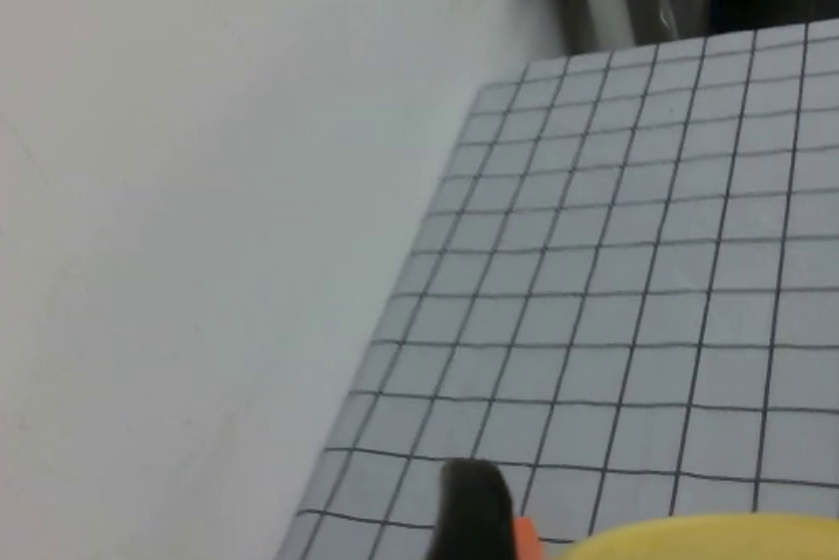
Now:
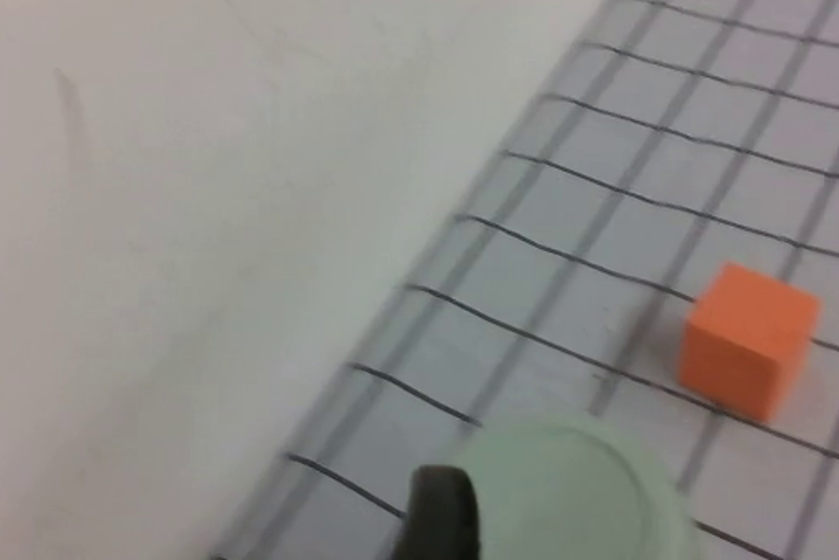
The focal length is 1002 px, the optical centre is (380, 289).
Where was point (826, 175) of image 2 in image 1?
[550, 404]
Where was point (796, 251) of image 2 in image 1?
[533, 471]
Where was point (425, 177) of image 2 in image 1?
[250, 496]
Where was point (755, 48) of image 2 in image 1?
[486, 309]
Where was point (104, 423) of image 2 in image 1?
out of view
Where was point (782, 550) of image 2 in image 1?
out of view
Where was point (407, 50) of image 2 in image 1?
[202, 420]
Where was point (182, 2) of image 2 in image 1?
[9, 482]
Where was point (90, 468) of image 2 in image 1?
out of view
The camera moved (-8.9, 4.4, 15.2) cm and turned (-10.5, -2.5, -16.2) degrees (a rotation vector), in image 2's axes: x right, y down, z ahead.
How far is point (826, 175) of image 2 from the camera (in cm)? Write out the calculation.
Match in image 1: (550, 404)
Lens distortion: small
With the camera's turn undone = (550, 404) rotated by (10.5, 2.5, 16.2) degrees = (580, 271)
Shift in x = 580 - 826 = -246 px
Pixels from centre = 580 - 380 = 200 px
Depth = (focal length · move right - pixels from centre · move ahead) / shift = (1002 · (-8.9) - 200 · 15.2) / (-246) = (-8917.8 - 3040) / (-246) = -11957.8 / (-246) = 48.6 cm
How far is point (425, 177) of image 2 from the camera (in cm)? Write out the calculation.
Match in image 1: (250, 496)
Lens distortion: small
With the camera's turn undone = (250, 496) rotated by (10.5, 2.5, 16.2) degrees = (270, 274)
Shift in x = 270 - 425 = -155 px
Pixels from centre = 270 - 380 = -110 px
Depth = (focal length · move right - pixels from centre · move ahead) / shift = (1002 · (-8.9) - (-110) · 15.2) / (-155) = (-8917.8 - (-1672)) / (-155) = -7245.8 / (-155) = 46.7 cm
